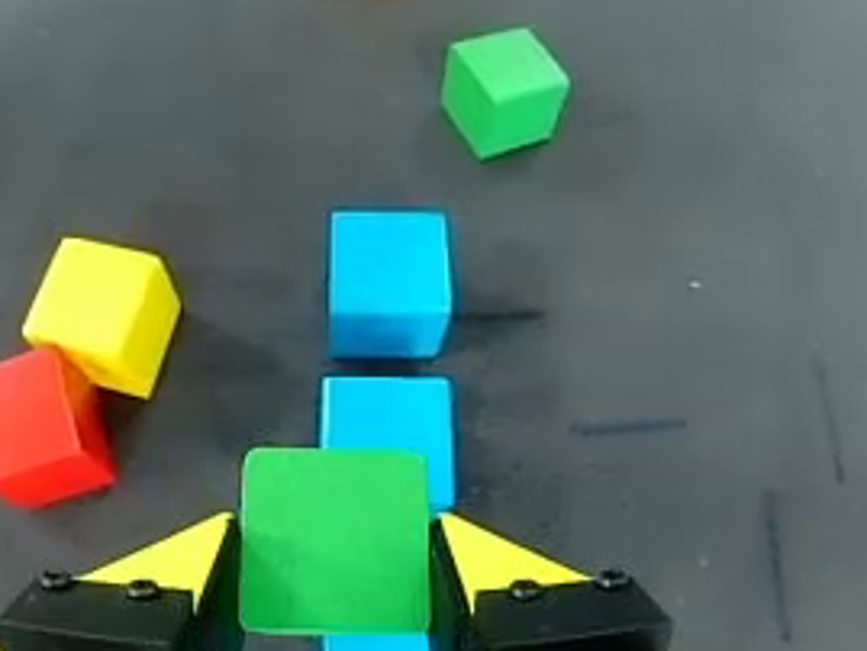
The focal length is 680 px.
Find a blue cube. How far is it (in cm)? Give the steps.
Pixel: (391, 265)
Opposite edges: (388, 354), (394, 213)
Size in the image = √((394 − 388)² + (354 − 213)²) = 141 px
Physical size ≈ 3.8 cm
Depth = focal length × physical size ÷ size in the image = 680 × 3.8 ÷ 141 = 18.3 cm
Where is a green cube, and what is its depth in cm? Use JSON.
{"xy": [333, 523], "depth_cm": 10.3}
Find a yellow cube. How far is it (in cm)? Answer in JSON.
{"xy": [104, 307], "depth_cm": 16.5}
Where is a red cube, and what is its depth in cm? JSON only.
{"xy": [33, 420], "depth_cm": 15.0}
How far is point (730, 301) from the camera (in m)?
0.204
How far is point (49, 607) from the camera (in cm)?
6.5
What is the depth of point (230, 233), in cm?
21.3
